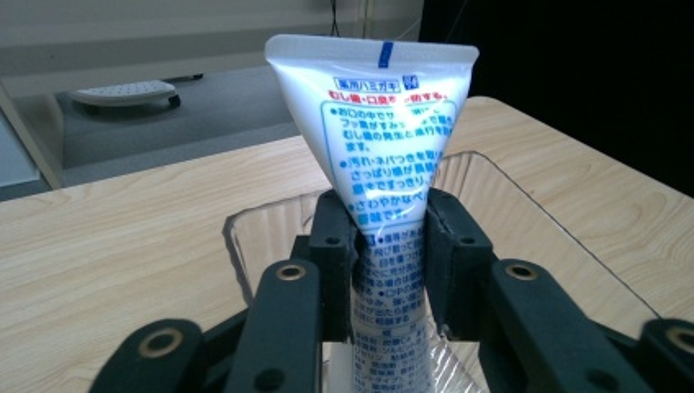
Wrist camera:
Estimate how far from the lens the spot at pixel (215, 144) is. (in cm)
The camera is 138.8 centimetres from the spot at pixel (215, 144).
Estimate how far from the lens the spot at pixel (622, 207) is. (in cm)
The camera is 32.1 centimetres from the spot at pixel (622, 207).
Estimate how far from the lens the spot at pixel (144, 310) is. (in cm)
The camera is 21.2 centimetres from the spot at pixel (144, 310).
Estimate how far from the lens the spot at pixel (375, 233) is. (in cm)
The camera is 9.0 centimetres from the spot at pixel (375, 233).
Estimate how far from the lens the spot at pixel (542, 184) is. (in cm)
The camera is 34.1 centimetres from the spot at pixel (542, 184).
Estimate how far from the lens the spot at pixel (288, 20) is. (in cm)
The camera is 119.3 centimetres from the spot at pixel (288, 20).
